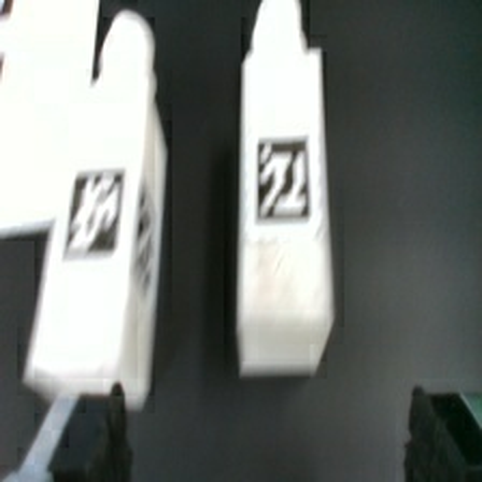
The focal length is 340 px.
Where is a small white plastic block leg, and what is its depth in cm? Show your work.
Location: (285, 289)
Endpoints: (242, 187), (325, 187)
Size in pixels = 325 - 242 = 83 px
True size ≈ 3.0 cm
Depth = focal length × true size / size in pixels = 340 × 3.0 / 83 = 12.3 cm
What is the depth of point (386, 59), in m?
0.174
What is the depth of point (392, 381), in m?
0.135
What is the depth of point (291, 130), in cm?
13.0
